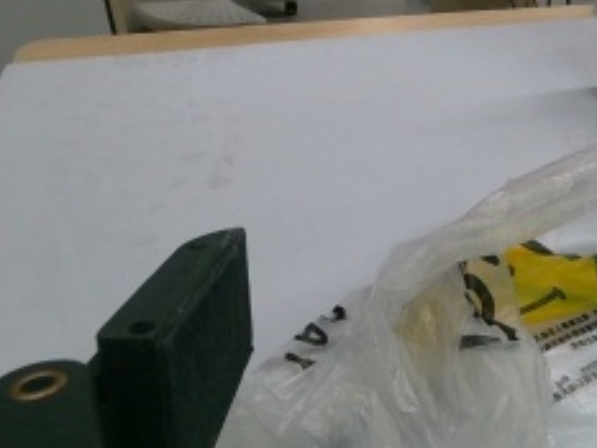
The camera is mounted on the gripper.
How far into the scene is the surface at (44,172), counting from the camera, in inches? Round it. Approximately 12 inches.
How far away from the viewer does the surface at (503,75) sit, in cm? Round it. The depth is 41 centimetres.
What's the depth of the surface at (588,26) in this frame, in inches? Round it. Estimated at 20 inches.
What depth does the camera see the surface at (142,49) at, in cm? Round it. It's roughly 48 centimetres from the lens.
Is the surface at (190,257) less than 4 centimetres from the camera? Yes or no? no
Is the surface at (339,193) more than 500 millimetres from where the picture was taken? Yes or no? no
